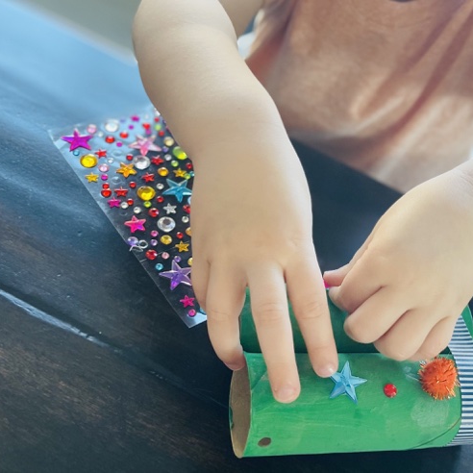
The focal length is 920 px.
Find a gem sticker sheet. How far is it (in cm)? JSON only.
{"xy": [141, 196], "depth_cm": 41.8}
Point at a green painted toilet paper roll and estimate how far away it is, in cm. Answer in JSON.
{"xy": [341, 412], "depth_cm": 34.1}
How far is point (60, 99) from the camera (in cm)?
45.9
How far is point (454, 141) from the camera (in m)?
0.56
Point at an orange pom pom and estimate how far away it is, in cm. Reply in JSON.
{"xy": [438, 378], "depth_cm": 35.8}
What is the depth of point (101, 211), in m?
0.41
